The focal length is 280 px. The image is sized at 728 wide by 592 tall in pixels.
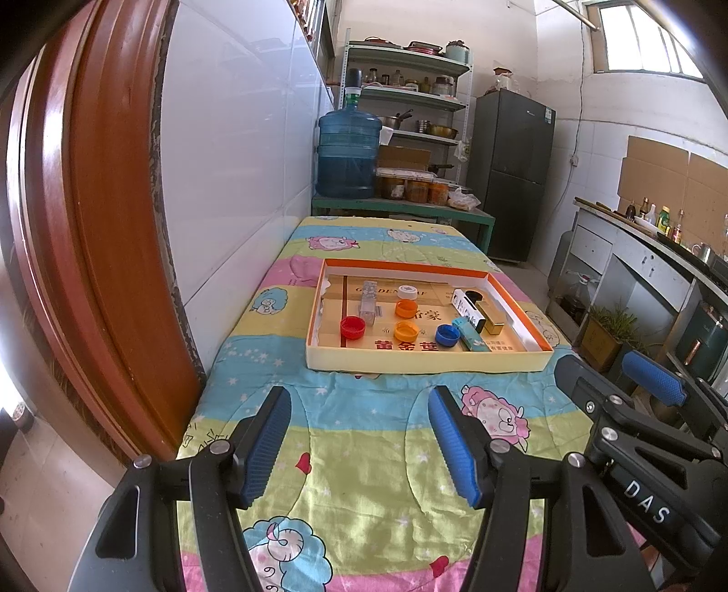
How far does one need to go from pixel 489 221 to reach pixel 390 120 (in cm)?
133.1

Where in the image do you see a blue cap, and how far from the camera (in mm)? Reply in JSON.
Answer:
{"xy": [447, 336], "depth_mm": 347}

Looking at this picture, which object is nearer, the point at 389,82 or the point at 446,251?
the point at 446,251

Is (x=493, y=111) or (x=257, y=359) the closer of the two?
(x=257, y=359)

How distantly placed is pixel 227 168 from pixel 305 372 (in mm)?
265

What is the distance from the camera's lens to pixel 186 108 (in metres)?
0.162

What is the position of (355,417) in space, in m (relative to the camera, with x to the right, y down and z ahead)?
(-0.004, 0.089, 0.241)

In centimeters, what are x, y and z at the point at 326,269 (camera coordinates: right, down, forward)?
(-5.6, -8.2, 46.2)

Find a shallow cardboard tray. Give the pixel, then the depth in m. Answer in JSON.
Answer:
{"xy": [423, 362], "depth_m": 0.282}

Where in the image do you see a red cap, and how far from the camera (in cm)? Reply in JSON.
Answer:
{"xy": [353, 327], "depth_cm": 34.5}

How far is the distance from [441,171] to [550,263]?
121.9 centimetres

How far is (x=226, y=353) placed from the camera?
294 millimetres

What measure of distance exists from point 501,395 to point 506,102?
2235mm

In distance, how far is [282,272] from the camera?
47.6 centimetres

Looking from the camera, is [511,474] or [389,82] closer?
[511,474]

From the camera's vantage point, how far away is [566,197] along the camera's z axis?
1681 millimetres

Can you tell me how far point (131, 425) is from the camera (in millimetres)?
188

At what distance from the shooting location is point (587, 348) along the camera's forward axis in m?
1.098

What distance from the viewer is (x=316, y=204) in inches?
42.21

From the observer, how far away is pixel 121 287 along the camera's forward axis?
143mm
